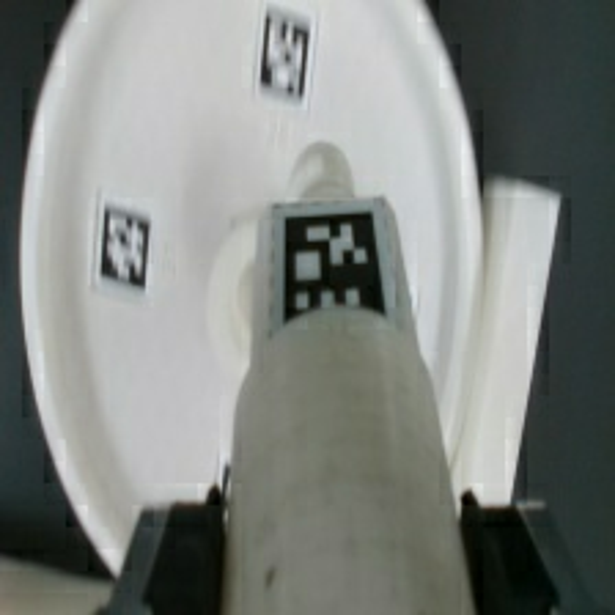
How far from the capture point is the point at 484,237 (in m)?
0.201

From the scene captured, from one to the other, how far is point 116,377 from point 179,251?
0.147ft

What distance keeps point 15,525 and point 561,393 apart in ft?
0.901

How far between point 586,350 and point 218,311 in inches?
7.36

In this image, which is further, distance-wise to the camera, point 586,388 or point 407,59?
point 586,388

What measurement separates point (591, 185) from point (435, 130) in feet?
0.282

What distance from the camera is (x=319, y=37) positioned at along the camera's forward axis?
196 millimetres

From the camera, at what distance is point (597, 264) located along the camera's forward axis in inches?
8.69

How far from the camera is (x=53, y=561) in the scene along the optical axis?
21.1cm

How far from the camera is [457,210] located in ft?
0.659

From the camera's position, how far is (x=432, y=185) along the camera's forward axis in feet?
0.673

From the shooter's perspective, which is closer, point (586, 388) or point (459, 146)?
point (459, 146)

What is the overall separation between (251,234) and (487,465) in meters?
0.122

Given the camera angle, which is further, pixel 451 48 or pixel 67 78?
pixel 451 48

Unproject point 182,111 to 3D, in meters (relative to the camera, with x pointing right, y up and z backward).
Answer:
(-0.058, 0.048, -0.194)

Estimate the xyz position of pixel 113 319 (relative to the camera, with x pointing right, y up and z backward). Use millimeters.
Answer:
(-91, -4, -201)

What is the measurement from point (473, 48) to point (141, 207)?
160 mm

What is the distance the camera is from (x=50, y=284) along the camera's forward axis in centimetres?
19.1

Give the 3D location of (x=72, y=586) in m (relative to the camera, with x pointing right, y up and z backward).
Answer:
(-0.116, -0.078, -0.212)

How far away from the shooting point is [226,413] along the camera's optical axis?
209 millimetres

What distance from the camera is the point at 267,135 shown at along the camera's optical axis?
0.651 feet
